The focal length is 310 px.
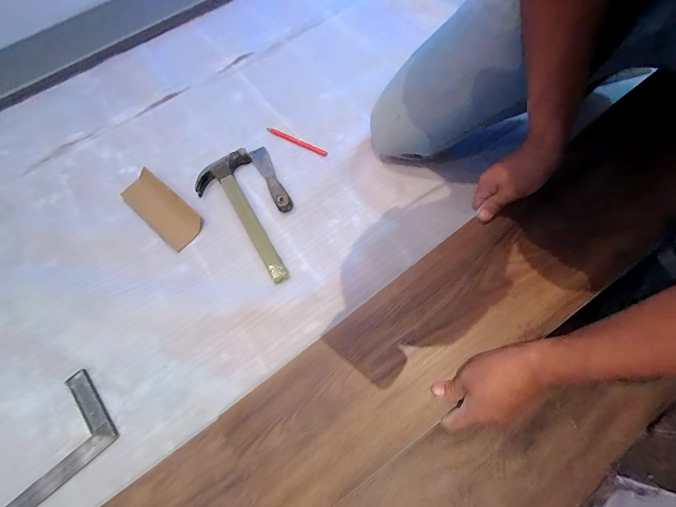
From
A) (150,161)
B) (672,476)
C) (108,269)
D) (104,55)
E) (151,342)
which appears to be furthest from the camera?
(104,55)

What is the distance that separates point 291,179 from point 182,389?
409 millimetres

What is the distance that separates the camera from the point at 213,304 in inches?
20.67

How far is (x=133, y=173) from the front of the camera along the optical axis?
65.1 cm

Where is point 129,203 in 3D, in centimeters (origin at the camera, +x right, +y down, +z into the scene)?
(-41.1, -9.8, 61.9)

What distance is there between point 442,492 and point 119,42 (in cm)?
112.8

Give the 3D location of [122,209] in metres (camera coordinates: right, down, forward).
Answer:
(-0.421, -0.085, 0.614)

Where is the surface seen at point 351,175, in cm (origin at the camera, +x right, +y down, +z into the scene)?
(2.6, -15.5, 62.3)

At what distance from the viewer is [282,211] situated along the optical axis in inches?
23.24

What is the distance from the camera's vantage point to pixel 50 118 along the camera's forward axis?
703 millimetres

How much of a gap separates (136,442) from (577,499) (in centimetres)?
60.1

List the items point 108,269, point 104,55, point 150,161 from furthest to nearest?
point 104,55, point 150,161, point 108,269

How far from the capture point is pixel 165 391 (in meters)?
0.478

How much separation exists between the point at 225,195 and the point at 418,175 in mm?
383

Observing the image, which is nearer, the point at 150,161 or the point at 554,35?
the point at 554,35

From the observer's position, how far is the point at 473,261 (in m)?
0.462

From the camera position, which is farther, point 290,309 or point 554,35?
point 290,309

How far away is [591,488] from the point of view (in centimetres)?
40.7

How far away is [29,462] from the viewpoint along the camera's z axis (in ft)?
1.473

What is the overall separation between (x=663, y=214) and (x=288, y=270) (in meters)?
0.541

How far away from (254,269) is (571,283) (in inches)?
19.11

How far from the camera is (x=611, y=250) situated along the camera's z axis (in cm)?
42.9

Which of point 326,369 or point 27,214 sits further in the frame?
point 27,214
